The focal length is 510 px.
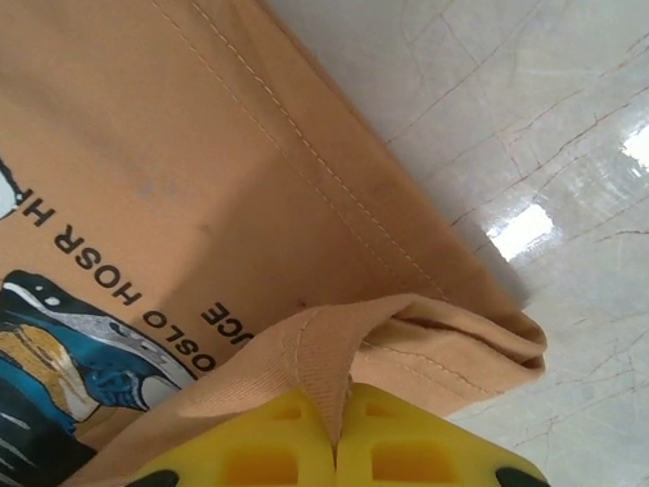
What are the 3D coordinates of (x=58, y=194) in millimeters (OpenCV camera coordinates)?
(-69, -13, 130)

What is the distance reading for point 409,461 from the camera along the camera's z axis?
0.07m

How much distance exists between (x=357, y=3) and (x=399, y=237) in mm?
55

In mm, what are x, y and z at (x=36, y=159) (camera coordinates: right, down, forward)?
(-73, -21, 126)

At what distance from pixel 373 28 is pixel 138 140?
61 millimetres

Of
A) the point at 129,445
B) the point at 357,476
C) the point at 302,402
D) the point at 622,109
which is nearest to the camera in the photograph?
the point at 357,476

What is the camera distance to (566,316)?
13.5 centimetres

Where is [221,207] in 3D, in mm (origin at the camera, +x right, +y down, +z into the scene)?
(-26, -9, 127)

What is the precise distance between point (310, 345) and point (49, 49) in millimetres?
88

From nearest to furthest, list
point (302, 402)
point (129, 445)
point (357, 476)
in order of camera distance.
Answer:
point (357, 476) → point (302, 402) → point (129, 445)

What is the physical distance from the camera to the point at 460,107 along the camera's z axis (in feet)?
0.36

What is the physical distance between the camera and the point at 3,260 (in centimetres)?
14.2

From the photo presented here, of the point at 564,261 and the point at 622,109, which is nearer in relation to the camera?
the point at 622,109

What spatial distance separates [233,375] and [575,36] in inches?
3.98

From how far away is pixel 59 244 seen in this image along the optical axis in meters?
0.14

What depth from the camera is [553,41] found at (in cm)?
10.0

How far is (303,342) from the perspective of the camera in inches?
3.85

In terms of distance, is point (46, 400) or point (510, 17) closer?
point (510, 17)

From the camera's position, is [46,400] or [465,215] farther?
[46,400]

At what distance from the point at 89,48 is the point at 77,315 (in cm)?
7.9

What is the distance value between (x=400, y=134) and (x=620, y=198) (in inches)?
2.11

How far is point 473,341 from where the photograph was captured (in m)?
0.12

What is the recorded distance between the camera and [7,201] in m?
0.13
